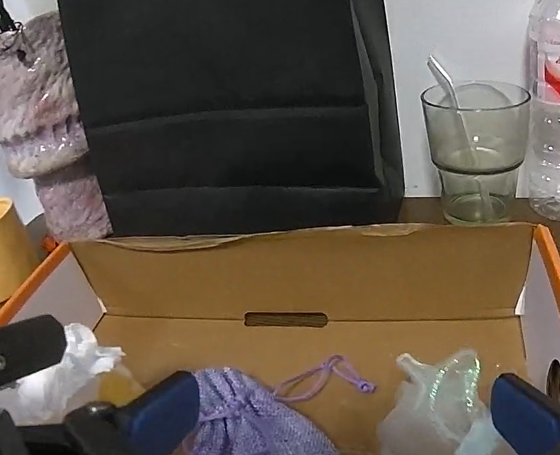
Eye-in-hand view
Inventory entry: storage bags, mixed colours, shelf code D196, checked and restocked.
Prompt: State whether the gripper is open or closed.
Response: It's open.

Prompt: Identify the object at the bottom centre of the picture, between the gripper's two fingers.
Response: It is a purple drawstring pouch.

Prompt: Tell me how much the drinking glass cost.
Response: Can't tell from the photo.

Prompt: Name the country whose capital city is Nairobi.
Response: Nairobi is the capital of Kenya.

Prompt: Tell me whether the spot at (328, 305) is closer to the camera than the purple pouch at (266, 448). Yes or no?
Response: no

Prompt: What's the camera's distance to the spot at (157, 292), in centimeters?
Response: That's 35.5 cm.

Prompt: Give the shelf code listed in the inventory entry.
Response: D196

